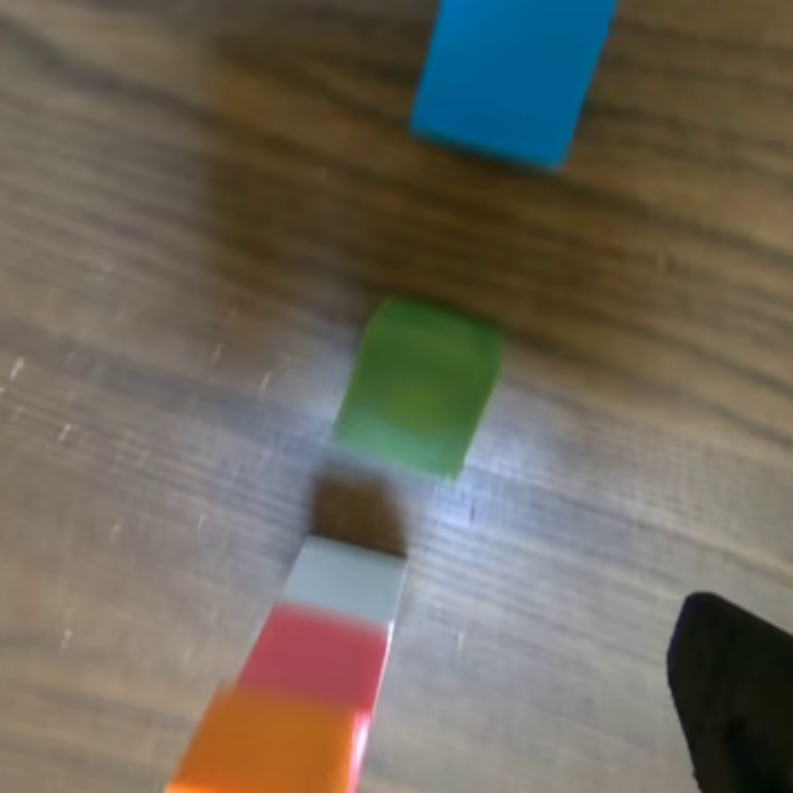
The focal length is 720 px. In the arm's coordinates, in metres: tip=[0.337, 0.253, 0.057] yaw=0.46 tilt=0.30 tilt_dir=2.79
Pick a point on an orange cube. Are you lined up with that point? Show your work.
Orange cube: pixel (278, 747)
Going straight down, the gripper lands at: (393, 453)
Gap right in the picture ≈ -0.010 m
Gap up in the picture ≈ -0.031 m
Picture right, in the arm's axes = (cos(yaw), sin(yaw)) = (cos(0.46), sin(0.46)) = (0.896, 0.444)
Picture up, in the arm's axes = (-sin(yaw), cos(yaw)) = (-0.444, 0.896)
Move = gap right × picture right + gap up × picture up = -0.010 × (0.896, 0.444) + (-0.031) × (-0.444, 0.896) = (0.005, -0.032) m
New position = tip + move = (0.337, 0.253) + (0.005, -0.032) = (0.342, 0.221) m
Length of the move = √(0.005² + (-0.032)²) = 0.032 m
Lined up (within 0.02 m)? 0.032 ≥ 0.02, so no
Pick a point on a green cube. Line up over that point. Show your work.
Green cube: pixel (419, 386)
Going straight down, the gripper lands at: (393, 453)
Gap right in the picture ≈ 0.007 m
Gap up in the picture ≈ 0.023 m
Picture right, in the arm's axes = (cos(yaw), sin(yaw)) = (cos(0.46), sin(0.46)) = (0.896, 0.444)
Picture up, in the arm's axes = (-sin(yaw), cos(yaw)) = (-0.444, 0.896)
Move = gap right × picture right + gap up × picture up = 0.007 × (0.896, 0.444) + 0.023 × (-0.444, 0.896) = (-0.004, 0.024) m
New position = tip + move = (0.337, 0.253) + (-0.004, 0.024) = (0.333, 0.277) m
Length of the move = √((-0.004)² + 0.024²) = 0.024 m
Lined up to begin with (within 0.02 m)? 0.024 ≥ 0.02, so no
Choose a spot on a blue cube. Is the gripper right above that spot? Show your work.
Blue cube: pixel (516, 80)
Going straight down, the gripper lands at: (393, 453)
Gap right in the picture ≈ 0.020 m
Gap up in the picture ≈ 0.076 m
Picture right, in the arm's axes = (cos(yaw), sin(yaw)) = (cos(0.46), sin(0.46)) = (0.896, 0.444)
Picture up, in the arm's axes = (-sin(yaw), cos(yaw)) = (-0.444, 0.896)
Move = gap right × picture right + gap up × picture up = 0.020 × (0.896, 0.444) + 0.076 × (-0.444, 0.896) = (-0.016, 0.077) m
New position = tip + move = (0.337, 0.253) + (-0.016, 0.077) = (0.321, 0.330) m
Length of the move = √((-0.016)² + 0.077²) = 0.079 m
Lined up (within 0.02 m)? 0.079 ≥ 0.02, so no
